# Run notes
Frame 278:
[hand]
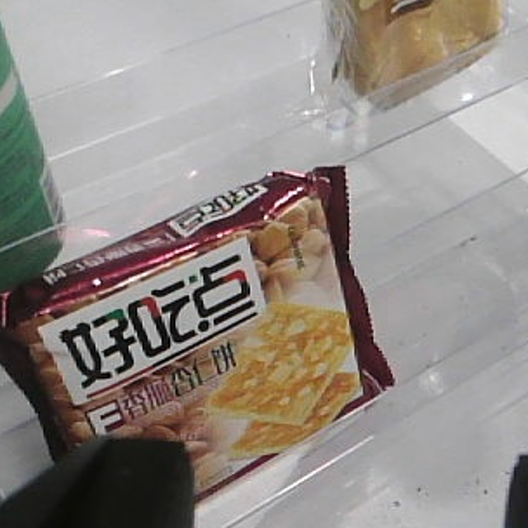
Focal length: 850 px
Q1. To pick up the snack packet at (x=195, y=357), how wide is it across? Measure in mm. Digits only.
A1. 137

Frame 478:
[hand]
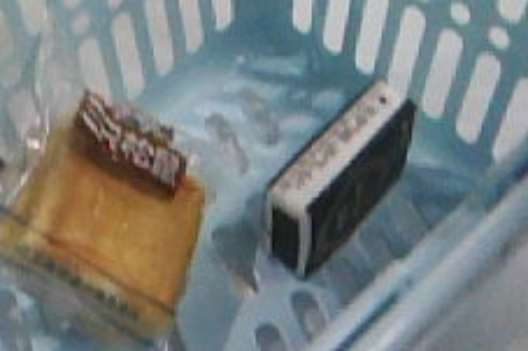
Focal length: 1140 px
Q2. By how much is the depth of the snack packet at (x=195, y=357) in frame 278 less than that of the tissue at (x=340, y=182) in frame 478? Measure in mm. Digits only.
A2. 127

